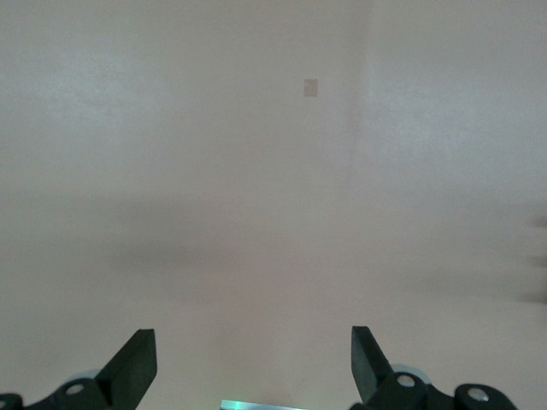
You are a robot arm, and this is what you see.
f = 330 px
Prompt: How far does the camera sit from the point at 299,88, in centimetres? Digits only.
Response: 58.2

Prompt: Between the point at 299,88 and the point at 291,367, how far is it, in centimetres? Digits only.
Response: 53.9

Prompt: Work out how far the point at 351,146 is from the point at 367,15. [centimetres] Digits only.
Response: 22.2

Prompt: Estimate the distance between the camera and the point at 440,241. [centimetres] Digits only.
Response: 62.3

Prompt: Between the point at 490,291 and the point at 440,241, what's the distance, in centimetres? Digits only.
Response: 14.6

